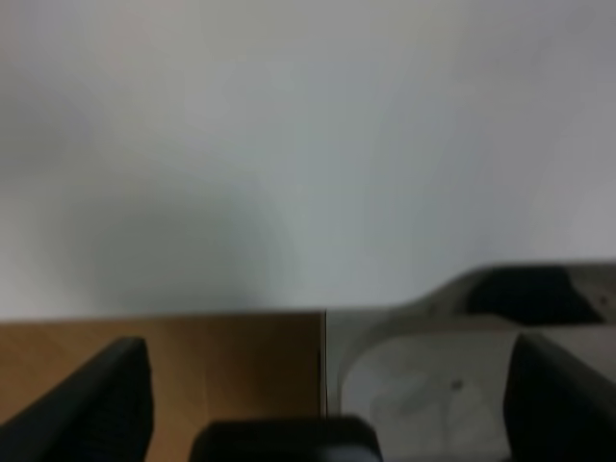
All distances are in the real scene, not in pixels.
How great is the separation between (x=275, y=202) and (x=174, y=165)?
55 millimetres

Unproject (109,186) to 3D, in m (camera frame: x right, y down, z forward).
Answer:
(-0.100, -0.021, 0.300)

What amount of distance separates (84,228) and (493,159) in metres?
0.213

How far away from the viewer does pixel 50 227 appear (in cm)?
30.4

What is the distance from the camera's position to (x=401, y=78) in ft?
0.957

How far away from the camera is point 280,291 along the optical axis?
0.312m

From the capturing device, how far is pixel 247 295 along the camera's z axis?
312 millimetres

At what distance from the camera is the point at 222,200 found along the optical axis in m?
0.302

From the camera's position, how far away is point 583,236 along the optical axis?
308 mm

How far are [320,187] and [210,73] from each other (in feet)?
0.258

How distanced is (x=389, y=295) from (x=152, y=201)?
13.4 centimetres

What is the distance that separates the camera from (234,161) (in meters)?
0.298

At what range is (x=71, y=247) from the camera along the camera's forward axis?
307 mm

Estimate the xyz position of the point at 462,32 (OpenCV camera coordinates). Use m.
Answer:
(0.076, -0.095, 0.288)

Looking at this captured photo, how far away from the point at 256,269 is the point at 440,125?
0.394 ft

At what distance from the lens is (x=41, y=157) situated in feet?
0.975

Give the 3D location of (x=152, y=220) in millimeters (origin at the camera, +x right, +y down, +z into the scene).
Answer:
(-80, -3, 303)

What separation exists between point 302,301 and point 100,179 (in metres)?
0.122
